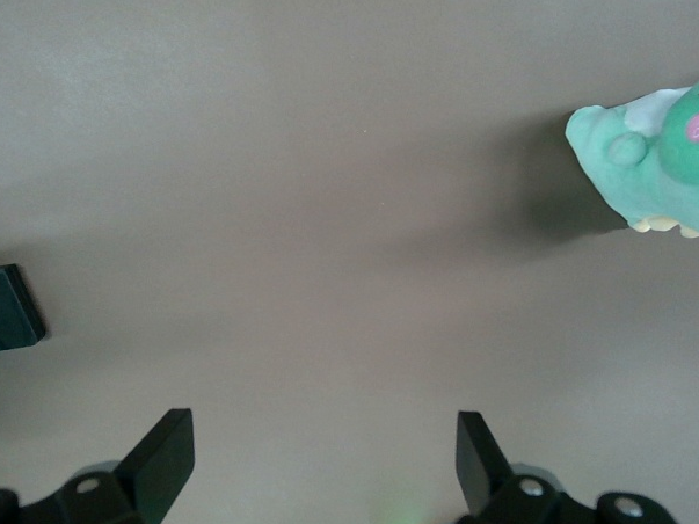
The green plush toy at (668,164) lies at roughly three hundred millimetres from the camera.
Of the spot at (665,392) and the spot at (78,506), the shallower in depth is the spot at (78,506).
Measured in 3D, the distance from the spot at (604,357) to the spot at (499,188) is two hundred forty-four millimetres.
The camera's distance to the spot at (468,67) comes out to three hundred eighty-nine millimetres.
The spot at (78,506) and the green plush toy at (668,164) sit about three hundred sixty-five millimetres from each other.
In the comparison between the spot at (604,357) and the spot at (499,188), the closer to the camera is the spot at (499,188).
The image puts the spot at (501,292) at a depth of four hundred sixty-nine millimetres.
